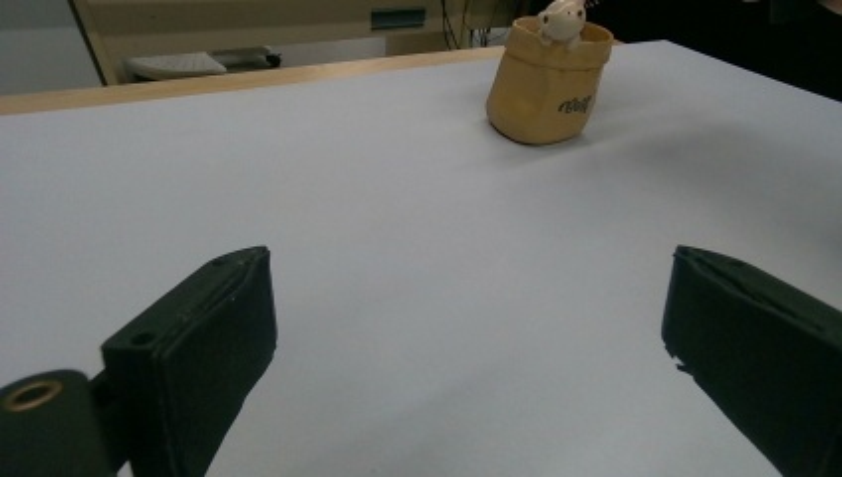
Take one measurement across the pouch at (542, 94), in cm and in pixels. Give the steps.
True size: about 7.3 cm
Edges: (526, 144), (559, 42)
Size in the image = sqrt((559 - 526)^2 + (144 - 42)^2) = 107 px
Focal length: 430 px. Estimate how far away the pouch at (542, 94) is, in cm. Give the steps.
Distance from the camera = focal length * true size / size in the image = 430 * 7.3 / 107 = 29.3 cm
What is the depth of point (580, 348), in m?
0.19
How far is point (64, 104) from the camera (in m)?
0.36
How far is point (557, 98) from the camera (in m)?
0.31
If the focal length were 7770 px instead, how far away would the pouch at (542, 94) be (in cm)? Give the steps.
Distance from the camera = focal length * true size / size in the image = 7770 * 7.3 / 107 = 530.1 cm
